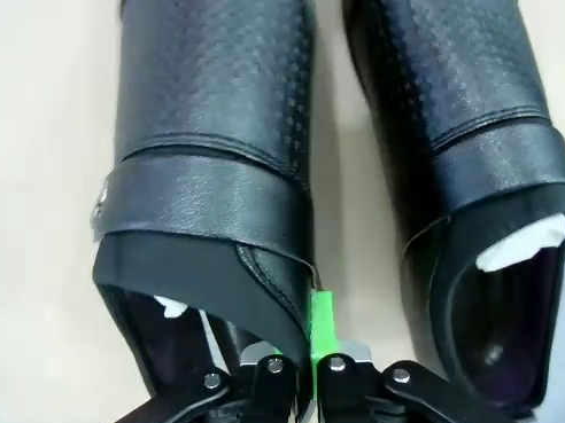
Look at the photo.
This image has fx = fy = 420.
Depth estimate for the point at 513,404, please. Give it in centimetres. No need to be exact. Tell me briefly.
16 cm.
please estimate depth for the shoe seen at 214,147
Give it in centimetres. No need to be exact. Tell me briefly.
It's roughly 12 cm from the lens.
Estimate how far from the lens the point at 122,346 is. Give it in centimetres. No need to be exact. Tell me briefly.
It's about 26 cm away.
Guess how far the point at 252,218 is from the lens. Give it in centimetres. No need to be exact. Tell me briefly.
Somewhere near 11 cm.
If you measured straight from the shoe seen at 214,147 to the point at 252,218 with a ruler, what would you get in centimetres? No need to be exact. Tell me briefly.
~2 cm
